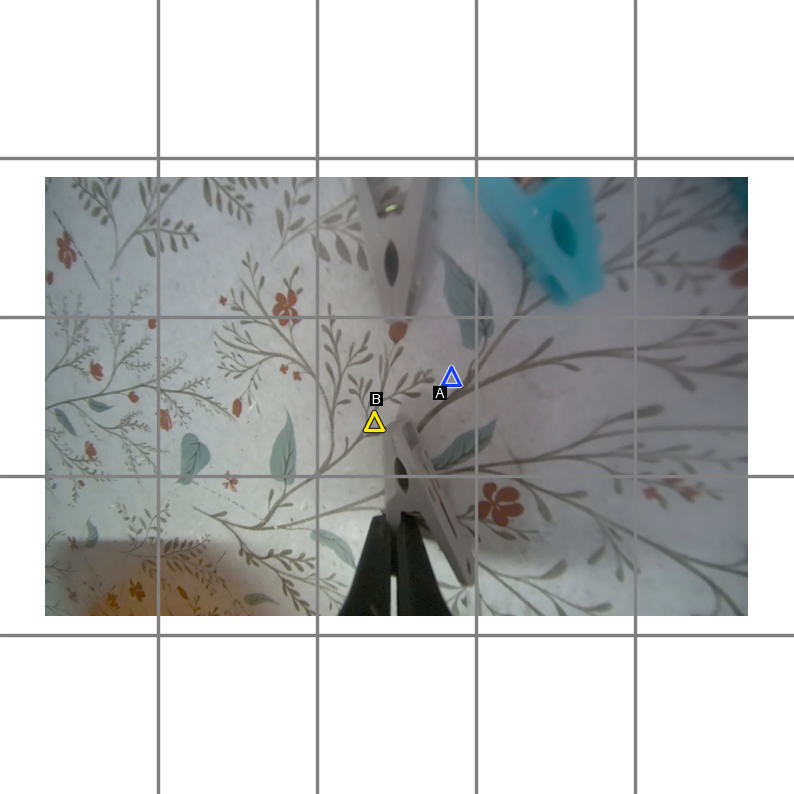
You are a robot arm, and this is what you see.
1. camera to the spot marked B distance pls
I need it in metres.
Its depth is about 0.097 m.
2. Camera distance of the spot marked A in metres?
Around 0.085 m.
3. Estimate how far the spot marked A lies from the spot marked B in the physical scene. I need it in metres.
Estimated: 0.034 m.
